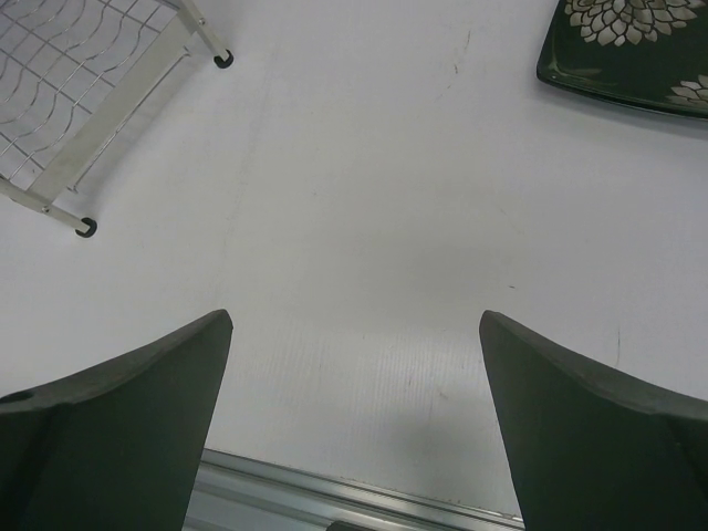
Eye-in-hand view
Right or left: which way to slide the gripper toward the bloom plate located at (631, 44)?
right
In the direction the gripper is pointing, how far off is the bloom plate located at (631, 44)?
337 mm
